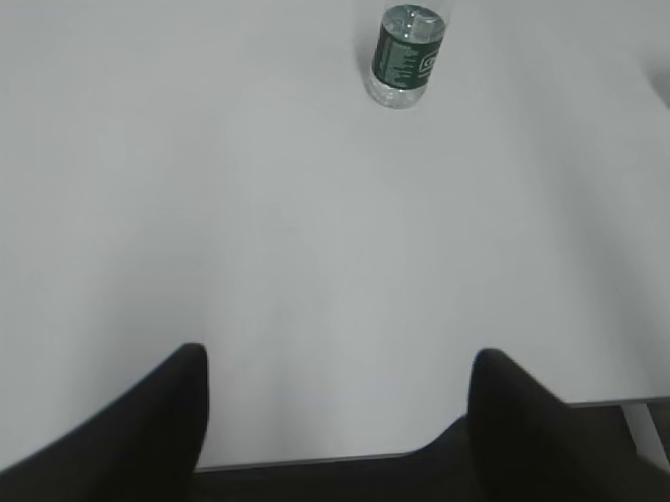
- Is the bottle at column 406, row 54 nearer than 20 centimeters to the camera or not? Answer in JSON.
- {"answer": false}
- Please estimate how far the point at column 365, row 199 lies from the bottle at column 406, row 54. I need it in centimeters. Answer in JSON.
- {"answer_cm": 13.7}
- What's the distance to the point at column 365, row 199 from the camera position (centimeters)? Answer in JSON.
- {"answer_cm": 43.9}
